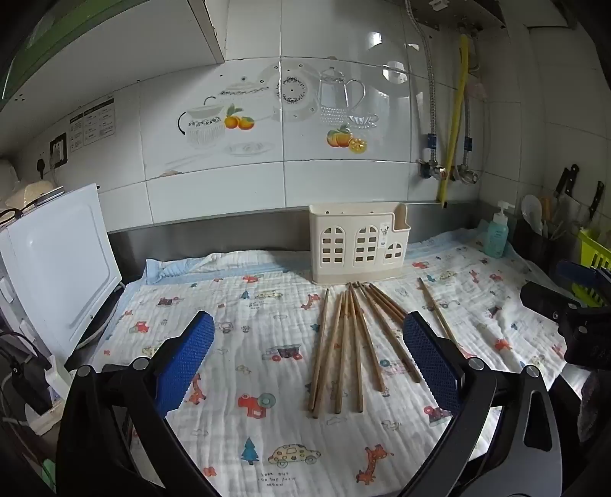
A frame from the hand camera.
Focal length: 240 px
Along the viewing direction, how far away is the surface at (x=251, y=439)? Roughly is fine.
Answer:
around 179 millimeters
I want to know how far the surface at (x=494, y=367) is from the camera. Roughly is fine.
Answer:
around 226 millimeters
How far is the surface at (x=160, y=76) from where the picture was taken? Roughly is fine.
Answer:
around 342 millimeters
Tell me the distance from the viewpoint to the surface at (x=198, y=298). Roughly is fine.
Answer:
around 405 millimeters
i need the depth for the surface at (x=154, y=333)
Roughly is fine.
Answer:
around 310 millimeters
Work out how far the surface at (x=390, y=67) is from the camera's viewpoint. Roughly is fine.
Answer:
around 438 millimeters
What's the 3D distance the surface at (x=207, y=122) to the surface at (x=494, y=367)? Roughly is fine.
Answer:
around 684 millimeters
